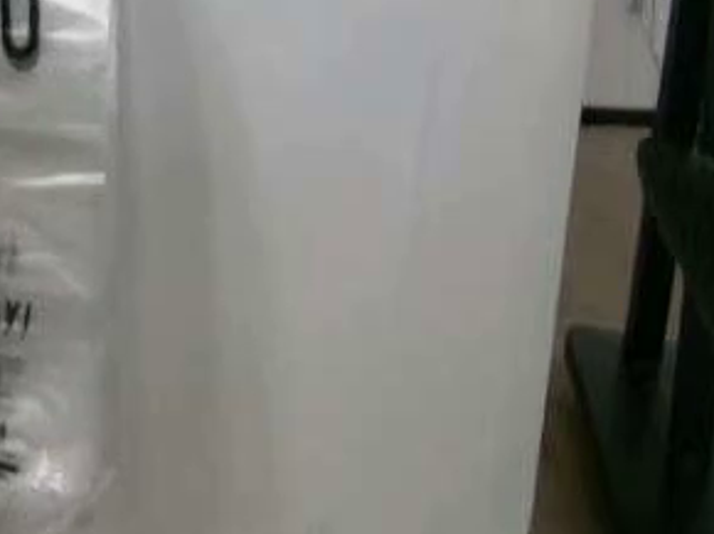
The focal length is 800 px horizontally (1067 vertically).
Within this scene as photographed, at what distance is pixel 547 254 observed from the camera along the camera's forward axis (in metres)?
0.63

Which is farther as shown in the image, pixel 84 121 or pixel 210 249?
pixel 210 249

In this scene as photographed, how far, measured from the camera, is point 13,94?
1.443 feet

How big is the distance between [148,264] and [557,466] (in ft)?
2.01

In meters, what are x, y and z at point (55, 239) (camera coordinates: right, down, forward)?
(-0.182, -0.011, 0.463)

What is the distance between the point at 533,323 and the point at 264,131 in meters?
0.24

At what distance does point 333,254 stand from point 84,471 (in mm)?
209

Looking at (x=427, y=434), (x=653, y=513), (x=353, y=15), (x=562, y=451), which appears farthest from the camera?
(x=562, y=451)

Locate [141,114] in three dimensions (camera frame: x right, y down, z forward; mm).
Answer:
(-146, -77, 524)

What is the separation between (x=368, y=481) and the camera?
64.4 centimetres

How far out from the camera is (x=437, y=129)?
58.7 cm

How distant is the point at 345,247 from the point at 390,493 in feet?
0.52

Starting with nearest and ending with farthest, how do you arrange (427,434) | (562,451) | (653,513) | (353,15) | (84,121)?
(84,121)
(353,15)
(427,434)
(653,513)
(562,451)

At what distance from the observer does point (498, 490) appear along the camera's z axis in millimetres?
678

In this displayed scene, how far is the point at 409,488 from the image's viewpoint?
65.6 cm

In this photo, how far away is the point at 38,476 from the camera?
483 millimetres

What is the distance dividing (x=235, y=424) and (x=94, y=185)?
0.20m

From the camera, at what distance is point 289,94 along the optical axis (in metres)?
0.55

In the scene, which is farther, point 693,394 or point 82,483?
point 693,394

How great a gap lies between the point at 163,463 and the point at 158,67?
222 millimetres

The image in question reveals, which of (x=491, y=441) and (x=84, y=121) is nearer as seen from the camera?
(x=84, y=121)

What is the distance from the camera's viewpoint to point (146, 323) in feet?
1.84

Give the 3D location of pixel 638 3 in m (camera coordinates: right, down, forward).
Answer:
(0.904, -0.650, 2.737)
